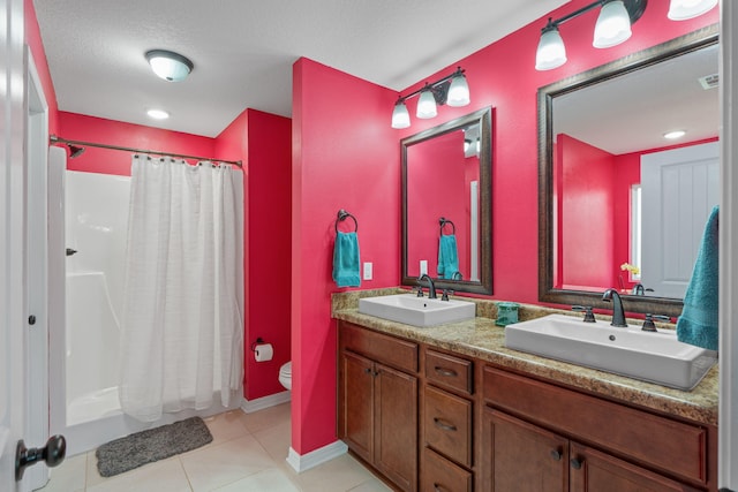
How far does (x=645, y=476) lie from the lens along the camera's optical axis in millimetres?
1014

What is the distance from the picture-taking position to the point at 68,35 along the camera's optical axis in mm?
1900

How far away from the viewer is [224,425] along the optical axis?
2643mm

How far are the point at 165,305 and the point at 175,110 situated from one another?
1585 mm

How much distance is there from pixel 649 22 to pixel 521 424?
167cm

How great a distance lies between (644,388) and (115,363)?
3.56m

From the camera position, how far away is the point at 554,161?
1758 mm

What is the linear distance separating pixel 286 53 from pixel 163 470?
100 inches

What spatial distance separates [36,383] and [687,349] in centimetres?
300

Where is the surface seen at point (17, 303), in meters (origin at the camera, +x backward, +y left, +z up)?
(-0.67, 0.65, -0.11)

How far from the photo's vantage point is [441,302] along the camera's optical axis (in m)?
2.13

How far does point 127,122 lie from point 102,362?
2.10 m

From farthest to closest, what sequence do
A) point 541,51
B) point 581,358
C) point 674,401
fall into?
point 541,51 → point 581,358 → point 674,401

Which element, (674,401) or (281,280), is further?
(281,280)

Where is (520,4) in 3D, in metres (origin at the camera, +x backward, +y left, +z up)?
(-1.68, -0.71, 1.14)

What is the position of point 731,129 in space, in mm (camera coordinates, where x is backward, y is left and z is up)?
(-494, -499, 160)

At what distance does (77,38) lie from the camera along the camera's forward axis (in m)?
1.93

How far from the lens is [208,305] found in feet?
9.14

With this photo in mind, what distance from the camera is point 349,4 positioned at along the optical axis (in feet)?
5.50

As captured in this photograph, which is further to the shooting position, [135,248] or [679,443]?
[135,248]

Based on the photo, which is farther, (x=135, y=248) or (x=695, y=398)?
(x=135, y=248)

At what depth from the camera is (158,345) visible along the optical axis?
258 centimetres

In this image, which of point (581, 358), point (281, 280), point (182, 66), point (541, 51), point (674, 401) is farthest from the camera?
point (281, 280)
